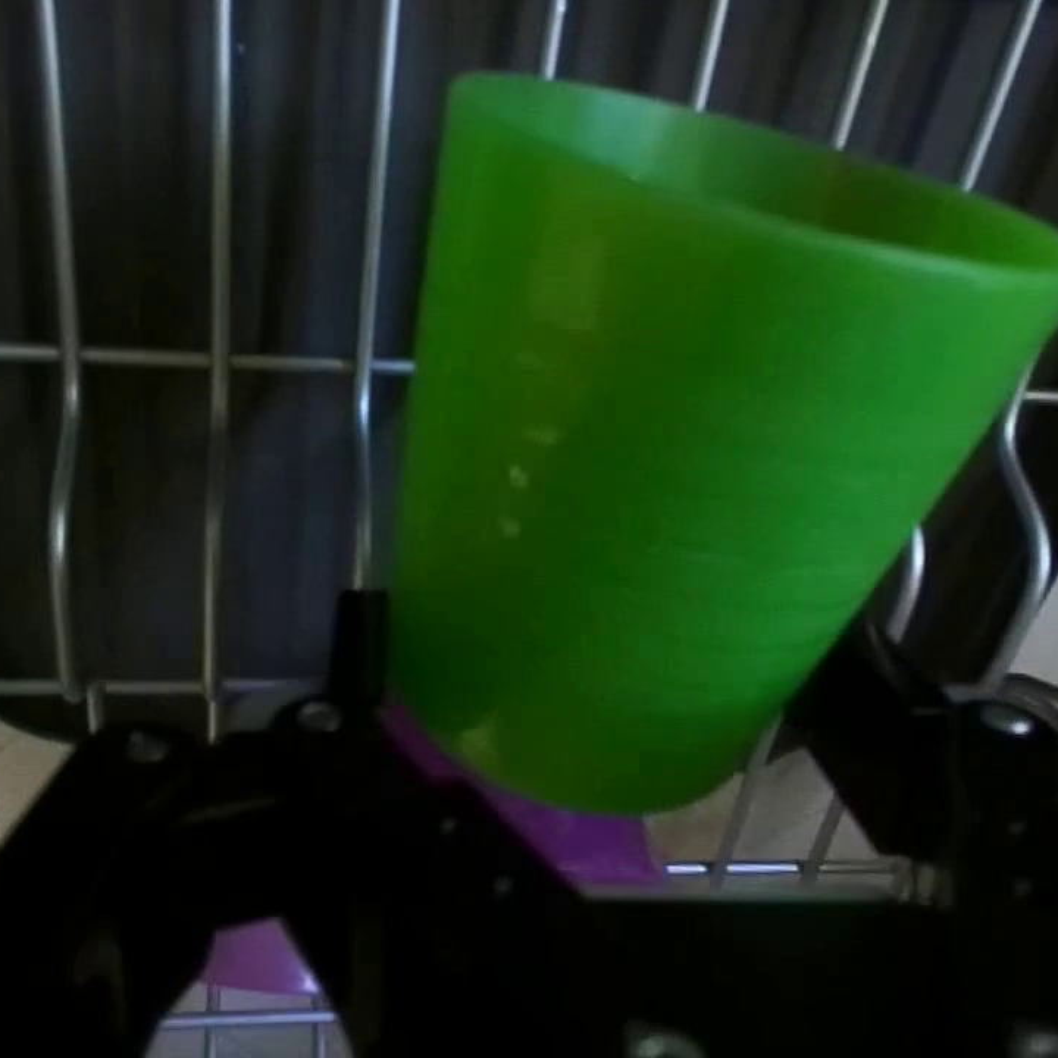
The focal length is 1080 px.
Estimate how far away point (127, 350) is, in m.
0.230
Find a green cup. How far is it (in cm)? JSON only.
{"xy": [736, 318], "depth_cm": 9.7}
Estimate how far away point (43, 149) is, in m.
0.213
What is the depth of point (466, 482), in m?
0.124
